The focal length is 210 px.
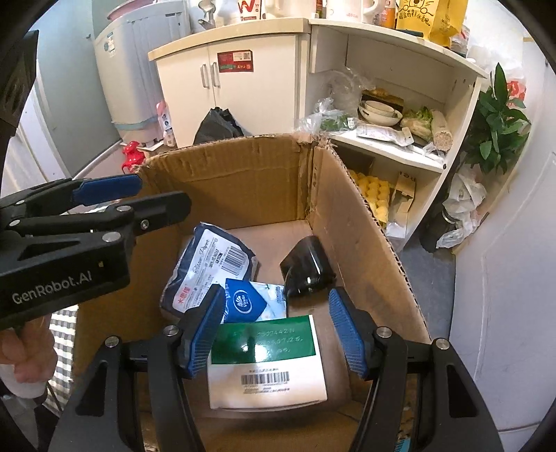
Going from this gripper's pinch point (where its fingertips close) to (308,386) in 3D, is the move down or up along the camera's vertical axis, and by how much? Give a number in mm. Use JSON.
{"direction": "down", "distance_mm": 78}

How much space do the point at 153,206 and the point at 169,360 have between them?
0.072 m

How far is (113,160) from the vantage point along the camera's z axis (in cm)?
109.7

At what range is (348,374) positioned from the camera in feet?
0.633

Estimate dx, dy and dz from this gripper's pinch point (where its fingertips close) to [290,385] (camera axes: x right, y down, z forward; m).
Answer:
(0.008, 0.077, 0.003)

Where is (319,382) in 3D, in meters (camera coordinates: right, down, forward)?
(0.031, 0.112, 0.132)

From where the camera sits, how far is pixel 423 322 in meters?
0.097

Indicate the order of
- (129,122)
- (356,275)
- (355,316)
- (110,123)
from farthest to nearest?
(110,123), (129,122), (356,275), (355,316)

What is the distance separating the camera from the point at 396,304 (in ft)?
0.394

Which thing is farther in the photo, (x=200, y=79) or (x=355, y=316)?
(x=200, y=79)

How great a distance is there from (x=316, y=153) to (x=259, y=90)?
1.639ft

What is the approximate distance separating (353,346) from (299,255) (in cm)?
17.0

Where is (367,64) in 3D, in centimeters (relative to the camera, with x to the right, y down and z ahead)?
(36.4, -68.9, 61.8)

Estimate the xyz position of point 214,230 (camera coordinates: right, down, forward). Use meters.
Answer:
(-0.076, -0.004, 0.249)

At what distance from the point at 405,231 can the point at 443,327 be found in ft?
1.465

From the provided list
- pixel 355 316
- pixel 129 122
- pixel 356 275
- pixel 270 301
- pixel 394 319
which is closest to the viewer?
pixel 355 316

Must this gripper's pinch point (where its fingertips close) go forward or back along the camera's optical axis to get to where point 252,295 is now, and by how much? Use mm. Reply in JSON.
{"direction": "forward", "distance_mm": 96}

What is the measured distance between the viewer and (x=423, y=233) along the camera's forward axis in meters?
0.837

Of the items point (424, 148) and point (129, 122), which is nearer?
point (424, 148)

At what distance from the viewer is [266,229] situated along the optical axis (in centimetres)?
32.3

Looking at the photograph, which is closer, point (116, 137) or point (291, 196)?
point (291, 196)

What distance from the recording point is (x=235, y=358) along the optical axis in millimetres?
145

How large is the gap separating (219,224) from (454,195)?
2.774ft

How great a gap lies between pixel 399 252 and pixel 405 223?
130 mm

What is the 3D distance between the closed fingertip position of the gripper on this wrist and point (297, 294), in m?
0.123

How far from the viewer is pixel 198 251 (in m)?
0.233

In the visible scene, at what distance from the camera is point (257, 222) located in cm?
32.0
